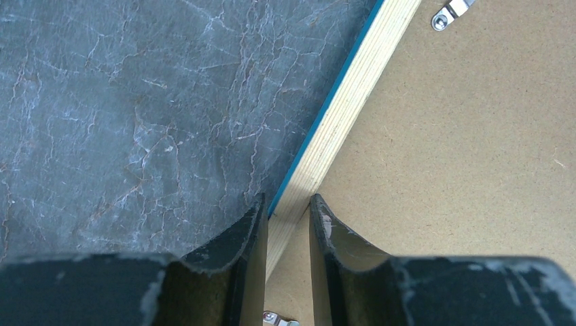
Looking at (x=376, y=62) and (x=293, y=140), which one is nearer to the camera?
(x=376, y=62)

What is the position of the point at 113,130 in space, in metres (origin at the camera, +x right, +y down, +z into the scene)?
(-0.093, -0.018, 0.151)

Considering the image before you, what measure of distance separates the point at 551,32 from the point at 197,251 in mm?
176

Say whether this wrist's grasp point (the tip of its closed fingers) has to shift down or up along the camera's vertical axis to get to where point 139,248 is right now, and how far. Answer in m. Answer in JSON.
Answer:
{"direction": "down", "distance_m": 0.031}

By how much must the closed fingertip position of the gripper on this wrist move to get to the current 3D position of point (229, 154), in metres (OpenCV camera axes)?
(-0.032, -0.024, 0.006)

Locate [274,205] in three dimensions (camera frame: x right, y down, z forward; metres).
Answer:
(-0.009, 0.021, 0.148)

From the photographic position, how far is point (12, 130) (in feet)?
0.49

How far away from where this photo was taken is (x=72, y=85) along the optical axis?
0.14 metres

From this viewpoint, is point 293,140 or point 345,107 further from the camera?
point 293,140

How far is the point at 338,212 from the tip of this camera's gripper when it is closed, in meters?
0.03

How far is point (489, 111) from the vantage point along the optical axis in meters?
0.14

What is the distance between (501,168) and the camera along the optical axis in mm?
149

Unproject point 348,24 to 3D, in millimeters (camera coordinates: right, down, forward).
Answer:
(27, -67, 141)

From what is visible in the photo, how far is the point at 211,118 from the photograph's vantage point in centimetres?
15.1

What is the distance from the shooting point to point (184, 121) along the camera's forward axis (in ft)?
0.49

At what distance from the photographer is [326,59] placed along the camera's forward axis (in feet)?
0.47

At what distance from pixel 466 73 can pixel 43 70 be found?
205 millimetres

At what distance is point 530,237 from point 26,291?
0.20 m

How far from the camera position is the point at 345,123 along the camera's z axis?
13.5cm

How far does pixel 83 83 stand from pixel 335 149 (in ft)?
0.42

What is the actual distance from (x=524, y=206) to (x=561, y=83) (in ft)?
0.21

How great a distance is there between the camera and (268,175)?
0.521 feet

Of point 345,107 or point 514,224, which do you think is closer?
point 345,107

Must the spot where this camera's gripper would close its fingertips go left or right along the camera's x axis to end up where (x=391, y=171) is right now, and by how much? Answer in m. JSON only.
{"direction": "right", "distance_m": 0.052}

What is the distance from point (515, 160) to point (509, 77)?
0.04 metres
